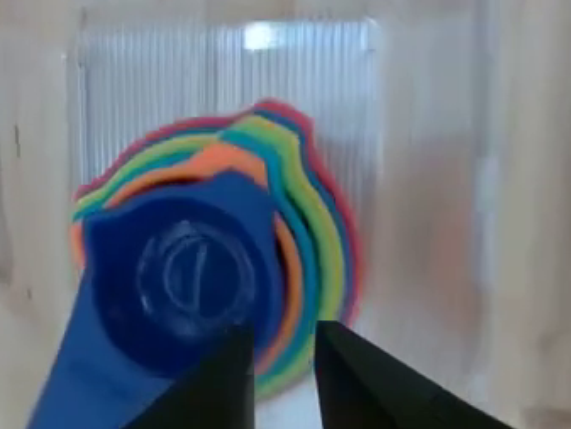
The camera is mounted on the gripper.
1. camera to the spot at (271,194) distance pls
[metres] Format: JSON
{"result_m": 0.139}
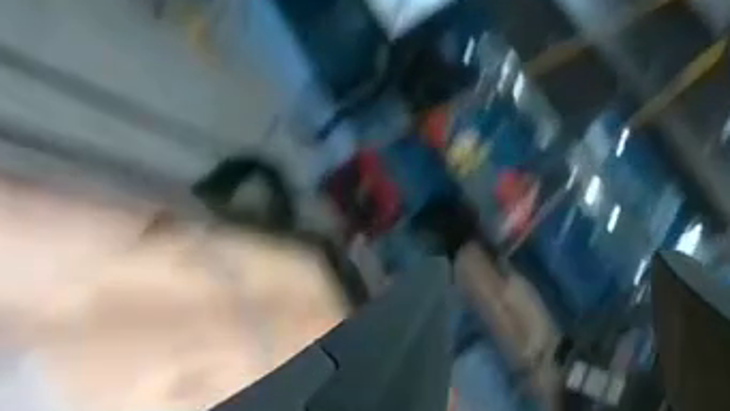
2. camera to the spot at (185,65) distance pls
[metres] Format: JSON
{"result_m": 3.730}
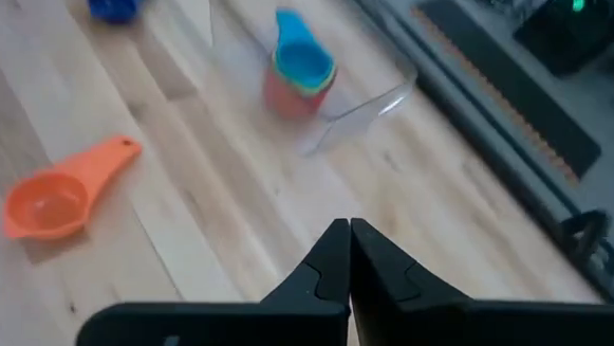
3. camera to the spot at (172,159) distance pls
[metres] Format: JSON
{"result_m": 0.376}
